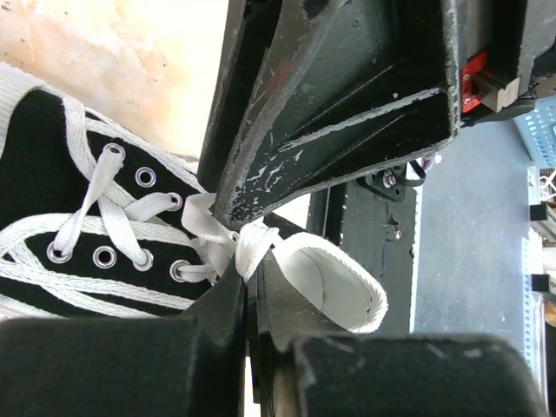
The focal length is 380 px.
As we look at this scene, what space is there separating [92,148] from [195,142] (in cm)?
9.7

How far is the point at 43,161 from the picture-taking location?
0.438 ft

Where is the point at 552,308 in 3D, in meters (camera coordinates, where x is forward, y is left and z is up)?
(0.712, -0.499, -0.183)

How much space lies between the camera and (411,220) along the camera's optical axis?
0.395 m

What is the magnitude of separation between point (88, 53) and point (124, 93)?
2.6 centimetres

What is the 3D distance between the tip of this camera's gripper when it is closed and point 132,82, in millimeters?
131

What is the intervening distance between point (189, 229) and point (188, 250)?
0.038ft

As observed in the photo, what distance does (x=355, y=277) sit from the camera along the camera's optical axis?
0.204 metres

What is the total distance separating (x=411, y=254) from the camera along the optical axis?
1.273 feet

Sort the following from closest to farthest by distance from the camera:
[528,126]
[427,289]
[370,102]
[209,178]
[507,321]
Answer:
[370,102]
[209,178]
[427,289]
[507,321]
[528,126]

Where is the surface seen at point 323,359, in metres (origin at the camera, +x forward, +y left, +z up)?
(0.032, -0.004, -0.013)

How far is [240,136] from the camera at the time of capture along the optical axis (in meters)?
0.110

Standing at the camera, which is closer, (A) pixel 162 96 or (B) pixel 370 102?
(B) pixel 370 102

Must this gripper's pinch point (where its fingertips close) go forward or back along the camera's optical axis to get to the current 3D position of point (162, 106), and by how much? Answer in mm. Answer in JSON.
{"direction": "forward", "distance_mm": 71}

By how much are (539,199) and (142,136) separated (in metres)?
0.796

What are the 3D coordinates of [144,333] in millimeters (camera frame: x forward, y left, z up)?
(33, 12, -11)

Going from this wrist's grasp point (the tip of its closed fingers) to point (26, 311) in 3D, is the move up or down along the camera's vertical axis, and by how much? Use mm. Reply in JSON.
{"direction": "down", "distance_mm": 19}

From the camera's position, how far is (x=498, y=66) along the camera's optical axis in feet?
0.345

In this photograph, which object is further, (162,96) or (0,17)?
(162,96)

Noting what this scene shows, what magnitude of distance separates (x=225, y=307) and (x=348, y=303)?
0.143 m

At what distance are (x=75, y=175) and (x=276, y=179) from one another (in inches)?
3.11

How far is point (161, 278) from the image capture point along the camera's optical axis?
144mm

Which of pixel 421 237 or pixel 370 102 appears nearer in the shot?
pixel 370 102

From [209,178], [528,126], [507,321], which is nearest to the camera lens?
[209,178]

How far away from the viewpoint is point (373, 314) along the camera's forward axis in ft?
0.644

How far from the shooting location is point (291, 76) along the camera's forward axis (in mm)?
88

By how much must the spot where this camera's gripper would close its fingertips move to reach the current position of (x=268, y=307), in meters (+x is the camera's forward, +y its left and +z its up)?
(-0.060, -0.007, -0.004)
